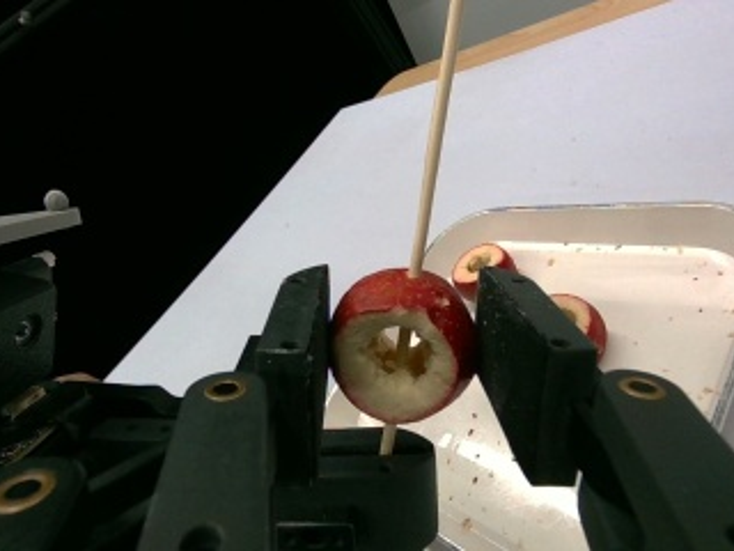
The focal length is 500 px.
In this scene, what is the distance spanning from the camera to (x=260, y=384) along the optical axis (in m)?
0.067

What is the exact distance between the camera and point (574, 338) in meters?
0.070

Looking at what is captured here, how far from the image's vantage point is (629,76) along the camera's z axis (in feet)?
0.992

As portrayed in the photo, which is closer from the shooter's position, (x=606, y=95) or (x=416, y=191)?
(x=606, y=95)

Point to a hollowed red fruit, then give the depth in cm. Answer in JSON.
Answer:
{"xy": [400, 359], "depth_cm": 8.4}

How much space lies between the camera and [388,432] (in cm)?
11.4

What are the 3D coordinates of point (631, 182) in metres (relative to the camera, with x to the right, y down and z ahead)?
(0.129, -0.045, 0.242)

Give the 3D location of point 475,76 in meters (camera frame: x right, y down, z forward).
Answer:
(0.097, -0.176, 0.442)

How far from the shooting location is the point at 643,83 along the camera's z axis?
0.289m

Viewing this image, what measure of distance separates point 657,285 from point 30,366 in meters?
0.211

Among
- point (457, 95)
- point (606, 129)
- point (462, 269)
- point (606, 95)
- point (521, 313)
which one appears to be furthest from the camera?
point (457, 95)

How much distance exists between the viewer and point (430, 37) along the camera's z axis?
5.538ft

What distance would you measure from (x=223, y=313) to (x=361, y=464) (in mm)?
335

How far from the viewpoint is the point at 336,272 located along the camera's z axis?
0.356m

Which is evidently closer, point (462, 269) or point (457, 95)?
point (462, 269)

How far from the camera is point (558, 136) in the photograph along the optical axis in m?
0.304

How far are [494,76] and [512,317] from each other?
0.388 meters

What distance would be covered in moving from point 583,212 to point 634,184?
3.9 centimetres

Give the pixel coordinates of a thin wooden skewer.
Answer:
(432, 138)
